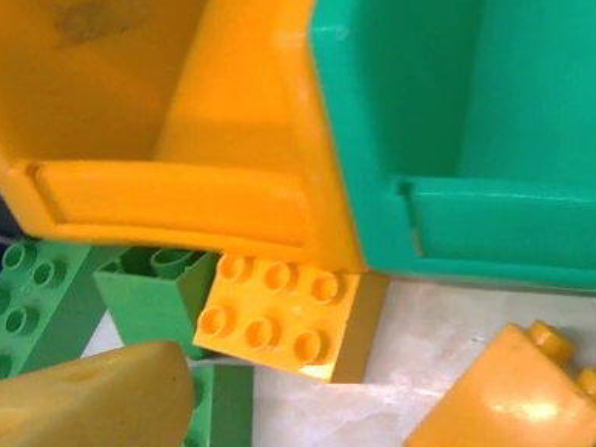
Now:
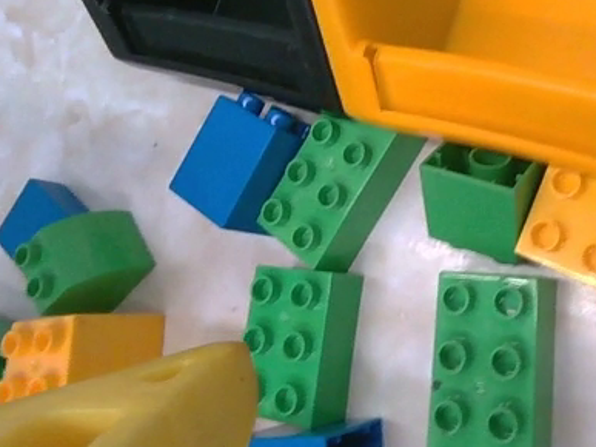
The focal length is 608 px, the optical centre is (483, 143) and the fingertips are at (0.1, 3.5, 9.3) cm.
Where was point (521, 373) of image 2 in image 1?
out of view
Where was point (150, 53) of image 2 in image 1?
out of view
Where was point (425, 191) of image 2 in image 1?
[104, 298]
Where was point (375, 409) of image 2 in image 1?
out of view
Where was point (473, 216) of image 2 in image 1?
[152, 315]
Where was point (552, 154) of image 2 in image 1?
[206, 241]
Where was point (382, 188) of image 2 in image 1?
[86, 305]
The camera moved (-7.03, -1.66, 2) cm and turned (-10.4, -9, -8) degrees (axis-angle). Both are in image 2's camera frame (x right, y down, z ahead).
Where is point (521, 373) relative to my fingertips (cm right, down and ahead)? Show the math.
Match in image 1: out of view, so can't triangulate
Depth ≈ 16.6 cm
Right of the camera = (x - centre x) · depth / focal length = (521 - 483) · 16.6 / 608 = 1.0 cm
Down from the camera = (y - centre y) · depth / focal length = (373 - 143) · 16.6 / 608 = 6.3 cm
From the fingertips = (right, down, depth) - fingertips = (1.0, 6.3, 16.6) - (0.1, 3.5, 9.3) = (0.9, 2.8, 7.3) cm
Would closing now pinch that exact spot? no
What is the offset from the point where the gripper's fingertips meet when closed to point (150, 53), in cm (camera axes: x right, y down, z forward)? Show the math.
Match in image 1: out of view, so can't triangulate
Depth ≈ 23.4 cm
Right of the camera ≈ -13.0 cm
Down from the camera ≈ -3.5 cm
From the fingertips = (right, down, depth) - fingertips = (-13.0, -3.5, 23.4) - (0.1, 3.5, 9.3) = (-13.1, -7.0, 14.1) cm
Would closing now pinch that exact spot? no
